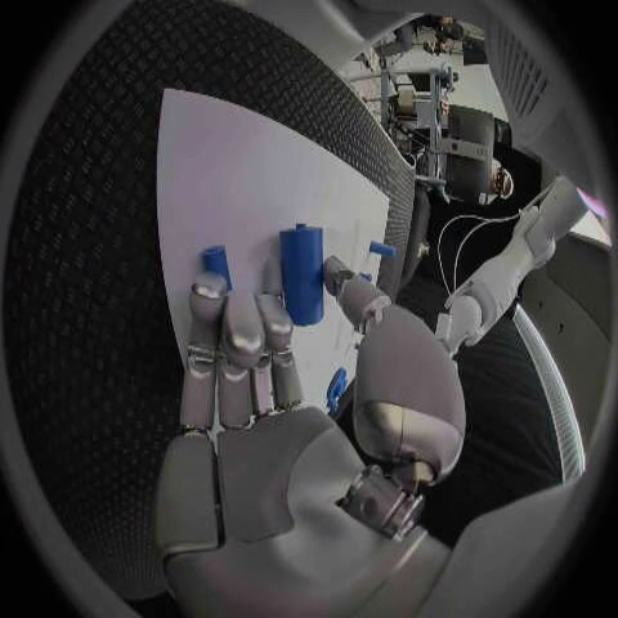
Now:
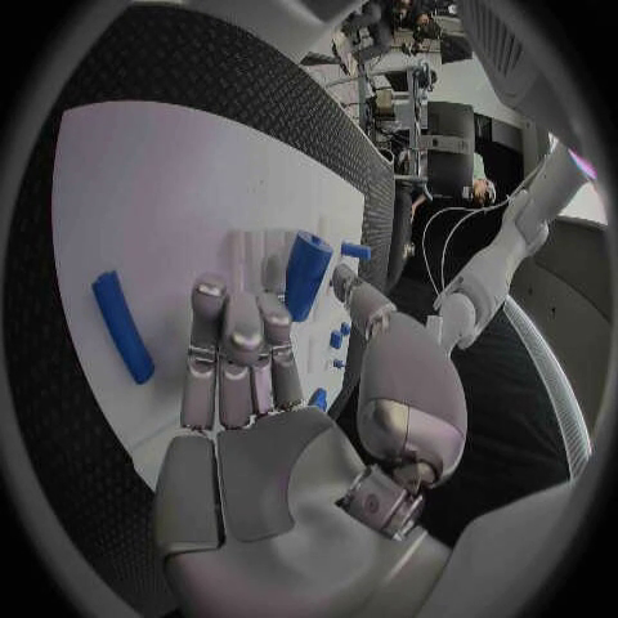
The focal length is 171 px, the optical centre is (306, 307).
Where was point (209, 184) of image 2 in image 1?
[278, 184]
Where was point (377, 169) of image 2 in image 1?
[400, 172]
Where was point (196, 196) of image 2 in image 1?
[269, 192]
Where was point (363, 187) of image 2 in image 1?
[386, 189]
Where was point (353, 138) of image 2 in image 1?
[381, 145]
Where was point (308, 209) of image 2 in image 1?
[345, 210]
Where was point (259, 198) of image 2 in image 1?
[312, 199]
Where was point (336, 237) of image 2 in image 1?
[364, 235]
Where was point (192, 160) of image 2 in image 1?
[267, 161]
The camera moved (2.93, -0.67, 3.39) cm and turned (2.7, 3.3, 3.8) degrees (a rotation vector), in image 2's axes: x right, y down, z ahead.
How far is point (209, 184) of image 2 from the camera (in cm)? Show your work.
In image 1: (278, 184)
Lens distortion: too large to triangulate
Depth by eye ≈ 9.0 cm
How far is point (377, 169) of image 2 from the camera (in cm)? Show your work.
In image 1: (400, 172)
Lens distortion: too large to triangulate
Depth by eye ≈ 34.9 cm
